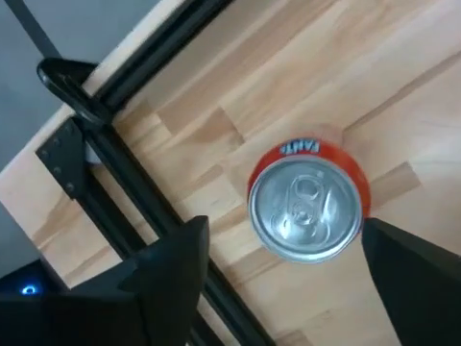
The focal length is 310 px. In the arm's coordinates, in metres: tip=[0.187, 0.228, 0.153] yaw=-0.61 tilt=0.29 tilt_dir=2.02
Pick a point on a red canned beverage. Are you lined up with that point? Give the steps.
Red canned beverage: at (308, 202)
Spot straight below the gripper: (309, 182)
Gap right in the picture ≈ -0.001 m
Gap up in the picture ≈ -0.011 m
Picture right, in the arm's axes = (cos(yaw), sin(yaw)) = (cos(-0.61), sin(-0.61)) = (0.820, -0.573)
Picture up, in the arm's axes = (-sin(yaw), cos(yaw)) = (0.573, 0.820)
Move = gap right · picture right + gap up · picture up = -0.001 · (0.820, -0.573) + (-0.011) · (0.573, 0.820) = (-0.007, -0.008) m
New position = tip + move = (0.187, 0.228) + (-0.007, -0.008) = (0.180, 0.220) m
Distance to move = √((-0.007)² + (-0.008)²) = 0.011 m
Lined up (within 0.02 m)? 0.011 < 0.02, so yes
